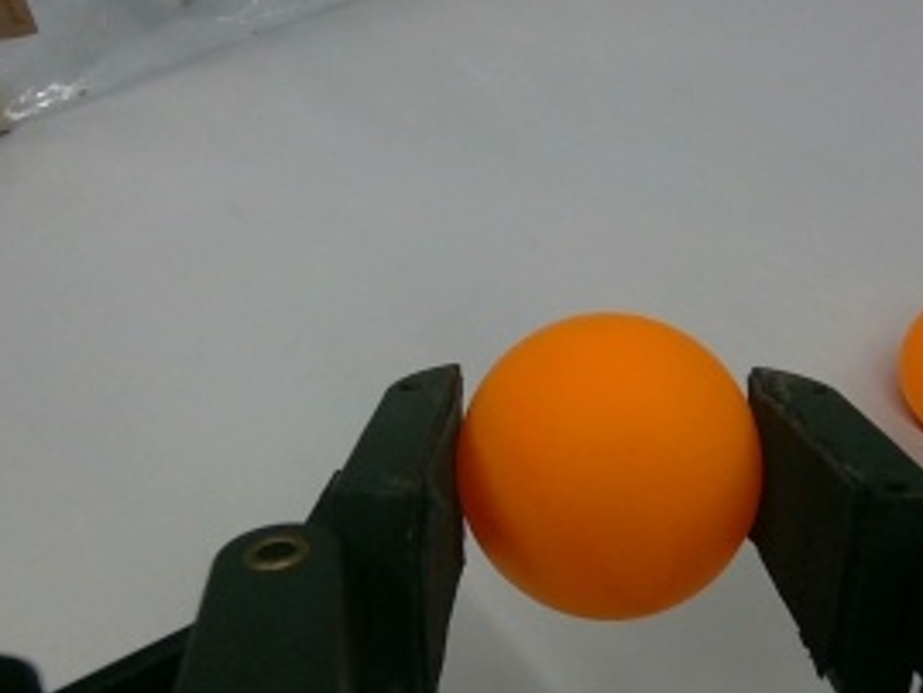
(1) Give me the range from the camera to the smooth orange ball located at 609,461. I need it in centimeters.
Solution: 7.3 cm.
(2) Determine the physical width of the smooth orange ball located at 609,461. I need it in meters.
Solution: 0.033 m.
